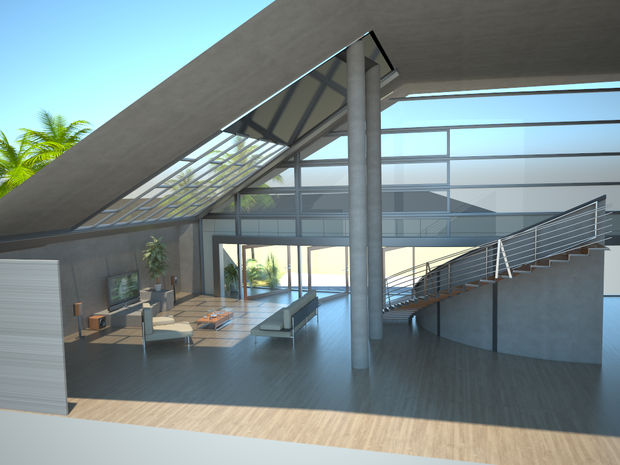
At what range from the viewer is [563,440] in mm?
8175

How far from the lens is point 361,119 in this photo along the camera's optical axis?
11.2m

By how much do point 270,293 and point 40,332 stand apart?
10.9 meters

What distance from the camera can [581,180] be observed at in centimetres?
1650

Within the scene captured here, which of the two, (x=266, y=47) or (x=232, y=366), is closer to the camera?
(x=266, y=47)

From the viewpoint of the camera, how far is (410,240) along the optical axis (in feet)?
56.1

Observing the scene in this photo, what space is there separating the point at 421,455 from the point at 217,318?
8.79 meters

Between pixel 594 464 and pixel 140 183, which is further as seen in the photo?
pixel 140 183

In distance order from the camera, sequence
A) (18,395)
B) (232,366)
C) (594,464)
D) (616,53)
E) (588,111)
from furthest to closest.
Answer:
(588,111) > (616,53) > (232,366) > (18,395) > (594,464)

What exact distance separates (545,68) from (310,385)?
36.0ft

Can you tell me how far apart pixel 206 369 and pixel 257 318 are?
15.0 feet

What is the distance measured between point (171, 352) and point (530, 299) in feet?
27.8

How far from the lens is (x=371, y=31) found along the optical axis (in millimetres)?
10965

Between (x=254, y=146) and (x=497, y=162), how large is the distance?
7.63 m

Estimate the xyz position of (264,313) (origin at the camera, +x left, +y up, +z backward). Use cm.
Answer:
(143, -256, -1702)

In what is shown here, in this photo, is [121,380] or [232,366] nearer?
[121,380]

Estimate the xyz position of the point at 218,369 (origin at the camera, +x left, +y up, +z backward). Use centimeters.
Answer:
(200, -300, -1176)

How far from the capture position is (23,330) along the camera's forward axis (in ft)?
31.4

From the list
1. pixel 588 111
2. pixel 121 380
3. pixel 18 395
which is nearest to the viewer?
pixel 18 395

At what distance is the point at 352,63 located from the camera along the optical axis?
11.1m

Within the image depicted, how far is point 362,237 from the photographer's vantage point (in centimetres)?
1139

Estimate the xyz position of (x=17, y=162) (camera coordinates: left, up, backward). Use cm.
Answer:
(1037, 248, -1906)

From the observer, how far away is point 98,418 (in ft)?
30.6
